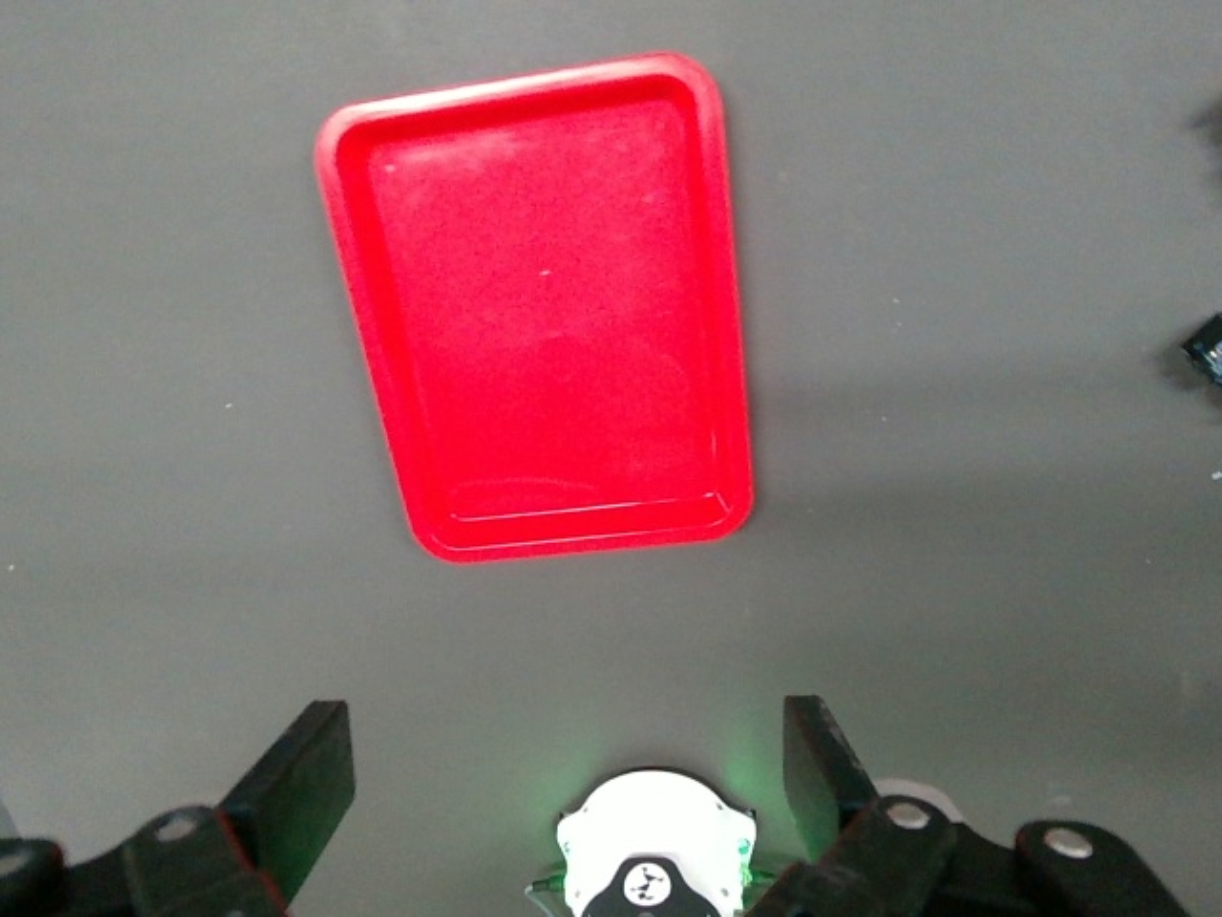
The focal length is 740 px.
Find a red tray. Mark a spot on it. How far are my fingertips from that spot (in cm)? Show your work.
Where the fingertips would meet: pixel (570, 746), depth ≈ 16.4 cm
Red tray: pixel (531, 224), depth ≈ 51.7 cm
Ahead = object depth - fingertip depth = 51.7 - 16.4 = 35.3 cm
Right of the fingertips ≈ -4.9 cm
Down from the fingertips ≈ -23.2 cm
Total distance = √(ahead² + right² + down²) = √(35.3² + (-4.9)² + (-23.2)²) = 42.5 cm
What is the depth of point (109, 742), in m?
0.722
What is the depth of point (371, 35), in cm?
48.0
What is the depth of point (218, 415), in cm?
58.7
